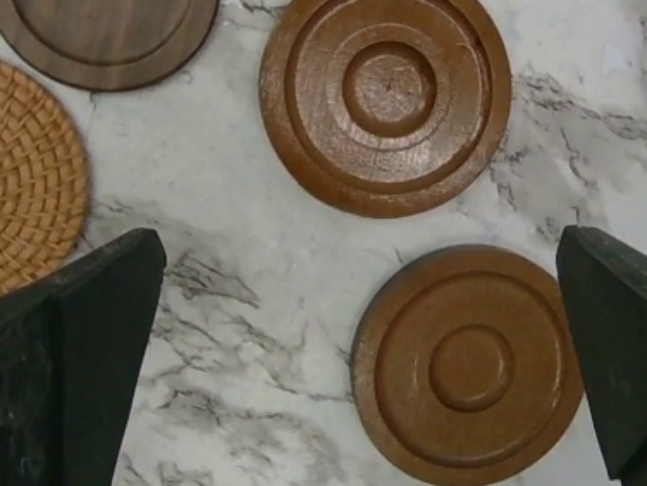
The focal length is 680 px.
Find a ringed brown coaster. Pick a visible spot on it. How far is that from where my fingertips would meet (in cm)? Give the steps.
Where the fingertips would meet: pixel (359, 238), depth ≈ 14.9 cm
Ringed brown coaster: pixel (468, 364), depth ≈ 30.8 cm
Forward = object depth - fingertip depth = 30.8 - 14.9 = 15.9 cm
Right of the fingertips ≈ 4.2 cm
Down from the fingertips ≈ 7.7 cm
Total distance = √(forward² + right² + down²) = √(15.9² + 4.2² + 7.7²) = 18.2 cm
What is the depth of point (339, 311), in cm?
30.0
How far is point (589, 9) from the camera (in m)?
0.315
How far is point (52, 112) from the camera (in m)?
0.267
